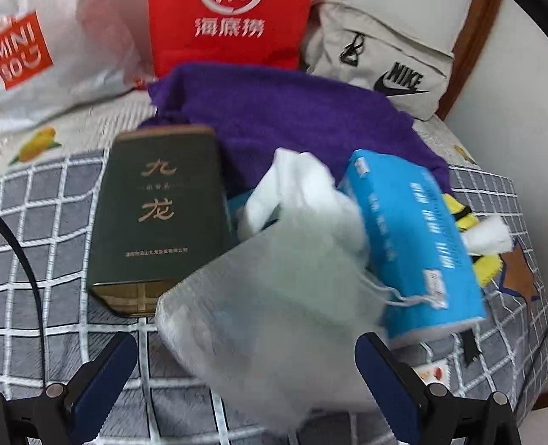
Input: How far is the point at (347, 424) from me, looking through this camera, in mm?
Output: 129 mm
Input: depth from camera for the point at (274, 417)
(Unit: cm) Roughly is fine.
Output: 9 cm
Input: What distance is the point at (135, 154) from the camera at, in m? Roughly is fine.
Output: 0.15 m
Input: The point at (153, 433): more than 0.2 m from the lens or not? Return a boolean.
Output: false
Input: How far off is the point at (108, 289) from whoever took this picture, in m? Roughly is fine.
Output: 0.10 m
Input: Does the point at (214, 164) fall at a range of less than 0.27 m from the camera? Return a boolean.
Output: true
